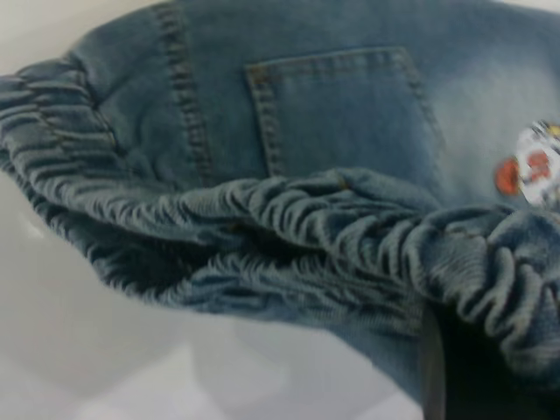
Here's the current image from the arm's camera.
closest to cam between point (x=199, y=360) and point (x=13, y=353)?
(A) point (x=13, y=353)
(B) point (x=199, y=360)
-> A
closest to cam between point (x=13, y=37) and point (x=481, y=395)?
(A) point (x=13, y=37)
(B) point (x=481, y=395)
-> B
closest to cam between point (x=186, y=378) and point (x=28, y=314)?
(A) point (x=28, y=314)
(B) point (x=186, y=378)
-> A
